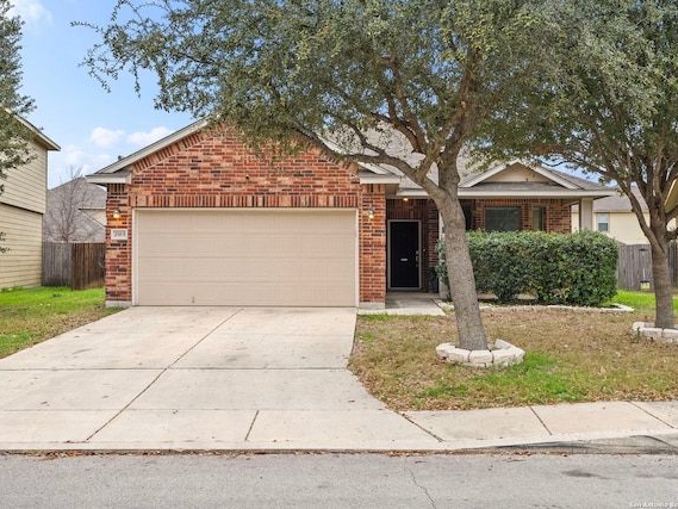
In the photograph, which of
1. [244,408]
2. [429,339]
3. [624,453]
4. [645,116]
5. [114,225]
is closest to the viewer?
[624,453]

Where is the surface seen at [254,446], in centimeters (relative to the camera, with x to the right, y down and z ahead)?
(-69, 156, 448)

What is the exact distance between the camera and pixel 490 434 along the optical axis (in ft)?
15.3

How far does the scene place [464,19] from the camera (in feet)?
17.9

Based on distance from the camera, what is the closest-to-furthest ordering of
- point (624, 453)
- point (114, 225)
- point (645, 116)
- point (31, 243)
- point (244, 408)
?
point (624, 453)
point (244, 408)
point (645, 116)
point (114, 225)
point (31, 243)

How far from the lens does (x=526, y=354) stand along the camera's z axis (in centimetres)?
714

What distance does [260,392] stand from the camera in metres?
6.01

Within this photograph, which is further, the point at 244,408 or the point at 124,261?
the point at 124,261

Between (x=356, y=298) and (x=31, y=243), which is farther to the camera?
(x=31, y=243)

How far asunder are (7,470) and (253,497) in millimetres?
1971

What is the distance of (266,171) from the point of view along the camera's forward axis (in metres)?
12.2

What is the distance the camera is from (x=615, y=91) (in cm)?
649

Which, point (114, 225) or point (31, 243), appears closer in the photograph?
point (114, 225)

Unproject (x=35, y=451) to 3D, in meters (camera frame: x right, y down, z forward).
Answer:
(-2.45, 1.59, 4.49)

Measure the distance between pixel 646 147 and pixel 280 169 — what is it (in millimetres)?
6715

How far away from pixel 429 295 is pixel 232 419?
34.4 ft

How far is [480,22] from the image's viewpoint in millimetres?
5421

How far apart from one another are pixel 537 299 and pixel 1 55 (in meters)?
12.4

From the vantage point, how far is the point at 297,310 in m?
11.9

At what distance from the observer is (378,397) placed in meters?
5.79

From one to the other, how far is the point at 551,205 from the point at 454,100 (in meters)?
9.15

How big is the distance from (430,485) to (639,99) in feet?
14.7

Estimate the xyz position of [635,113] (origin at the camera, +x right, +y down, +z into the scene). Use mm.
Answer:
(3234, -1533, 5918)
